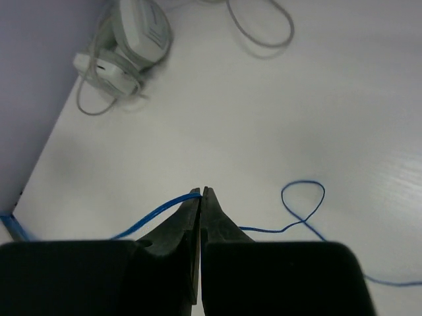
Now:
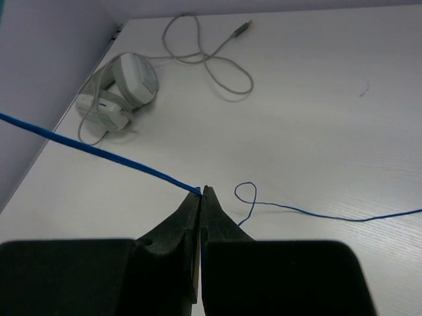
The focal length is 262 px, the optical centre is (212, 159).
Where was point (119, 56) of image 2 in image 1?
[117, 1]
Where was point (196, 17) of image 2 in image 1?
out of view
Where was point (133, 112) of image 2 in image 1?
[142, 73]
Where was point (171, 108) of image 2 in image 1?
[185, 67]
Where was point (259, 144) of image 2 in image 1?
[293, 124]
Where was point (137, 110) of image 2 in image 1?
[147, 70]
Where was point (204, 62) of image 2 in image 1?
[227, 1]
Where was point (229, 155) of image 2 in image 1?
[251, 136]
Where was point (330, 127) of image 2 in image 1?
[408, 104]
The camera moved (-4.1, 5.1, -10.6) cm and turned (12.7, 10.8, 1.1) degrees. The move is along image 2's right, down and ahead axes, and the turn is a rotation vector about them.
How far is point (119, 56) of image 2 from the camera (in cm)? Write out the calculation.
In image 1: (117, 1)
Lens distortion: small
Corrected for the turn = (117, 1) rotated by (-12.7, -10.8, -1.1) degrees = (67, 64)
Parallax in x = 67 − 119 = -52 px
Pixels from centre = 67 − 212 = -145 px
Depth = (focal length × move right − pixels from centre × move ahead) / parallax = (262 × (-4.1) − (-145) × (-10.6)) / (-52) = (-1074.2 − 1537) / (-52) = -2611.2 / (-52) = 50.2 cm
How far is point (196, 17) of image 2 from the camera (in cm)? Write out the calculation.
In image 1: out of view, so can't triangulate
Depth by eye ≈ 63.4 cm
